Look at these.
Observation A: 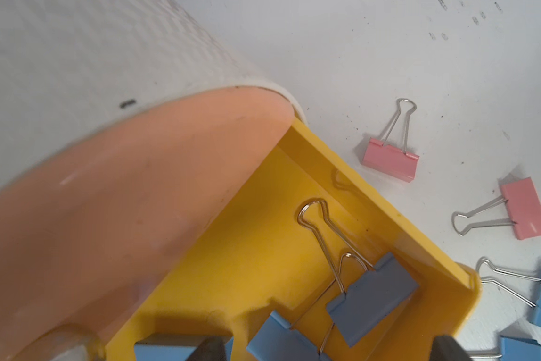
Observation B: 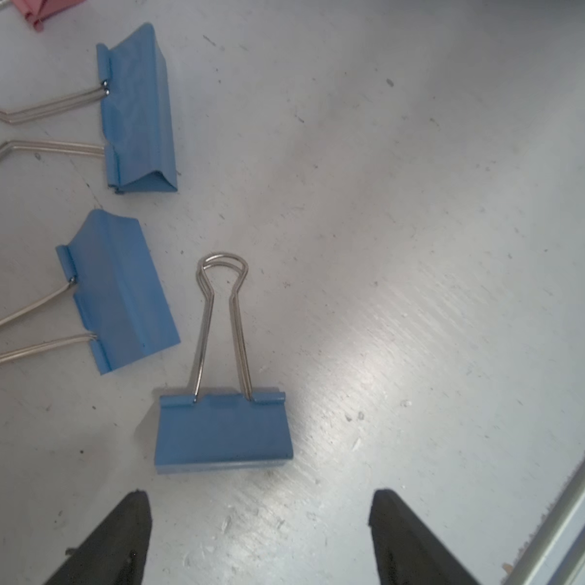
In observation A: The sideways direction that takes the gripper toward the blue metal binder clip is right.
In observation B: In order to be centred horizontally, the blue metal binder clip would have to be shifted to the right.
